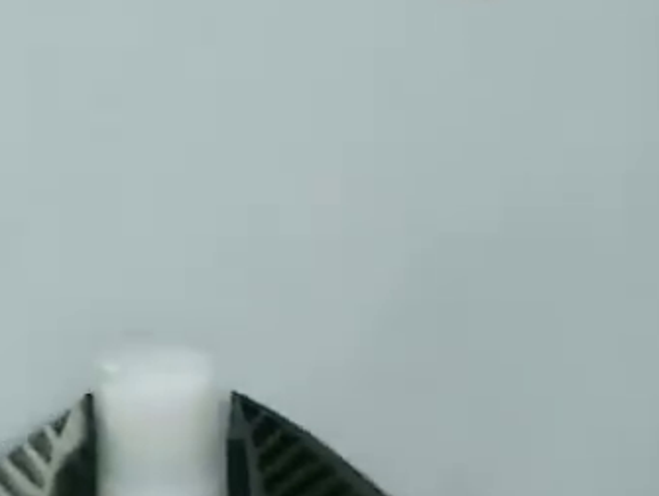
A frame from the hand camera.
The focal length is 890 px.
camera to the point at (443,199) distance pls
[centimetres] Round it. 53 cm
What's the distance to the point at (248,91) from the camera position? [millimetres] 467 mm
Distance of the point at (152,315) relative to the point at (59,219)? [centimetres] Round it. 8 cm
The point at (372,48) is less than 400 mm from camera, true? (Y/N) N
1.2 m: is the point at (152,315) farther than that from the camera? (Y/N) N
